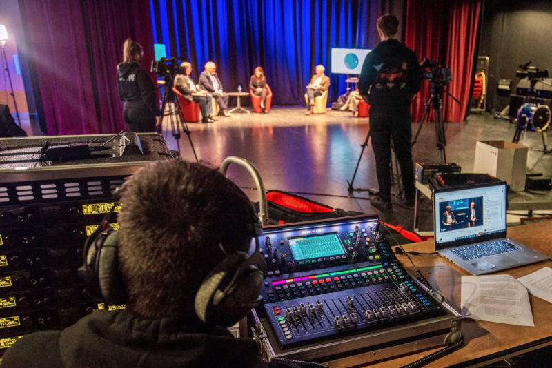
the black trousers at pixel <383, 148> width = 1 ft
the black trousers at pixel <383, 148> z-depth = 16 ft
